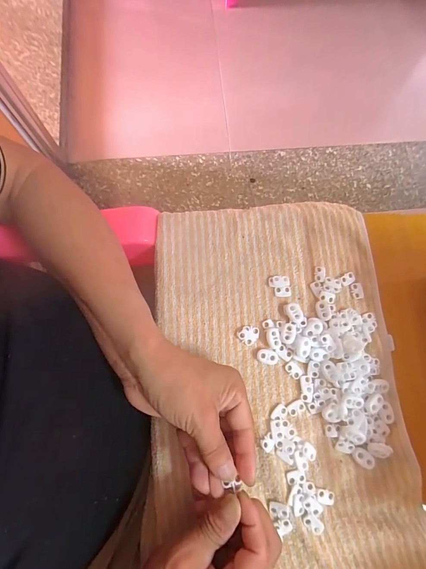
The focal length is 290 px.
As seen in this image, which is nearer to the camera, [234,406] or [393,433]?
[234,406]

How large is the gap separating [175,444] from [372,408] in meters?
0.20

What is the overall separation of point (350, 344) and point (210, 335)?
5.78 inches

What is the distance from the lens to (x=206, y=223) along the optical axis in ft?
1.14

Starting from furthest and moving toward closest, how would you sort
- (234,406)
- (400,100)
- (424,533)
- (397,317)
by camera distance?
1. (400,100)
2. (397,317)
3. (424,533)
4. (234,406)

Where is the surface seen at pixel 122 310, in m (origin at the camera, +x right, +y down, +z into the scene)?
(-0.077, 0.022, 0.245)

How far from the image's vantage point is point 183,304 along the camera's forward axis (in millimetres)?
321

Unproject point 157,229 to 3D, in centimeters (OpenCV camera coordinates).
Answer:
(-6.5, -6.5, 34.1)

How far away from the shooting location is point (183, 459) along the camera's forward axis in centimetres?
28.5

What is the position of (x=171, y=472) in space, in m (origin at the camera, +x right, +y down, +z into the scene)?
(-0.041, 0.183, 0.283)

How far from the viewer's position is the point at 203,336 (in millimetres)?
314

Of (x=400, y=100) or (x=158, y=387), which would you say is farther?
(x=400, y=100)

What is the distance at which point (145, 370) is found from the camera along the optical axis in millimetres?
226

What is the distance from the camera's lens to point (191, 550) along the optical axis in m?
0.22

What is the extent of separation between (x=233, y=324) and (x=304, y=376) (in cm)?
9.2

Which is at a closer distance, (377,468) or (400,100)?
(377,468)

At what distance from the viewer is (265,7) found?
4.064ft

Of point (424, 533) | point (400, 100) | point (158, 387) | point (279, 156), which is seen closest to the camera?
point (158, 387)

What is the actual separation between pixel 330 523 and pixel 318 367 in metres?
0.14

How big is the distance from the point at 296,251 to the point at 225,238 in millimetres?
86

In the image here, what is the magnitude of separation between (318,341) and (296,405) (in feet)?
0.23

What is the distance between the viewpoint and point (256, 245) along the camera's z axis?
34.1cm

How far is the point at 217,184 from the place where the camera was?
36.56 inches
